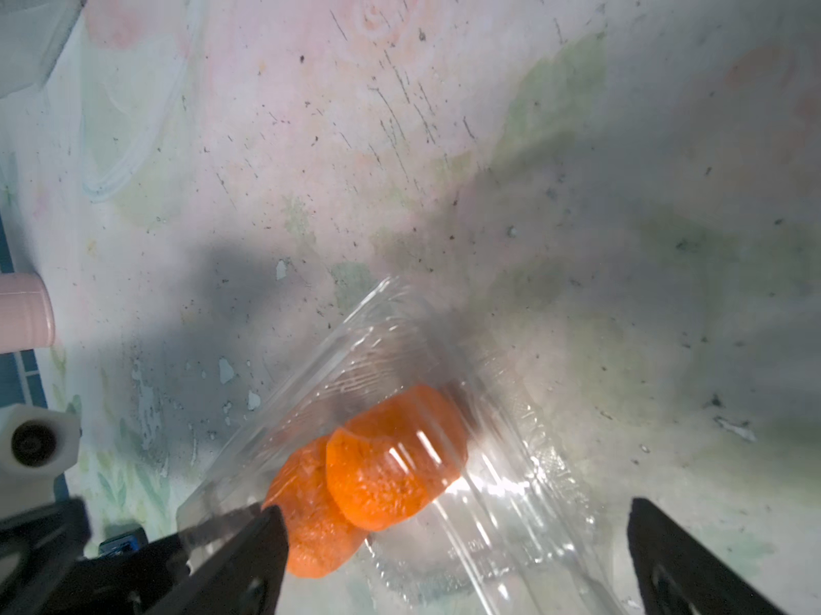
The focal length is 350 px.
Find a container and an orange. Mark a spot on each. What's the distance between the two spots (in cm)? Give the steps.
Container: pixel (496, 550), depth ≈ 16.1 cm
Orange: pixel (397, 452), depth ≈ 13.8 cm
Offset in the image plane ≈ 6.7 cm
Depth offset = 16.1 − 13.8 = 2.3 cm
Total distance = √(offset in the image plane² + depth offset²) = √(6.7² + 2.3²) = 7.1 cm
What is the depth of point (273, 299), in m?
0.220
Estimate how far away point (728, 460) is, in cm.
11.6
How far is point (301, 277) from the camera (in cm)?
20.5
